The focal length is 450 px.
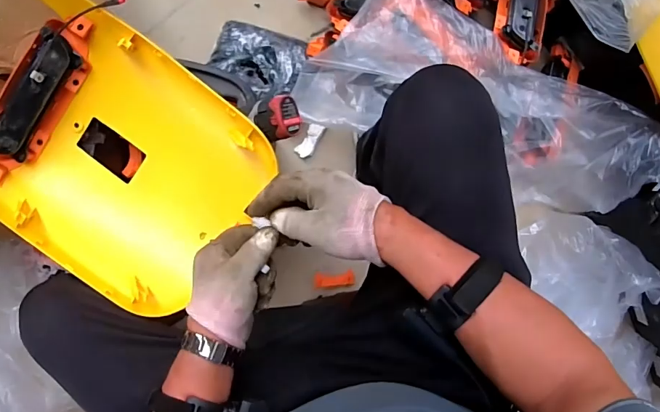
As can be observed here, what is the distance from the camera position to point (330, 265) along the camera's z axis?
2.833 feet

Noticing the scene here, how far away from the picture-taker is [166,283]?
1.741 feet

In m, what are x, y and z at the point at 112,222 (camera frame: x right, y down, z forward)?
(-0.284, 0.019, 0.538)

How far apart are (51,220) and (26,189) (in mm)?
66

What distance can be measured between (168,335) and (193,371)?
0.514 feet

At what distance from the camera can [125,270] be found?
520 mm

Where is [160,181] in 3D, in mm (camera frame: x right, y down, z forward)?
(-218, -34, 551)

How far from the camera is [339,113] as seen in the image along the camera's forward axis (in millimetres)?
804

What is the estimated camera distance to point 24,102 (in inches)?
18.72

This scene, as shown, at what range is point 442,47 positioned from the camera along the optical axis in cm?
75.5

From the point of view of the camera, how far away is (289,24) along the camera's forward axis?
865 mm

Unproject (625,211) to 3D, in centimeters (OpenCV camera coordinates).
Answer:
(55.5, -0.3, 69.5)

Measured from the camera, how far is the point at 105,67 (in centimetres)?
52.8

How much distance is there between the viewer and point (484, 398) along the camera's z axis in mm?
382

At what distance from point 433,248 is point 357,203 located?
7.4 centimetres
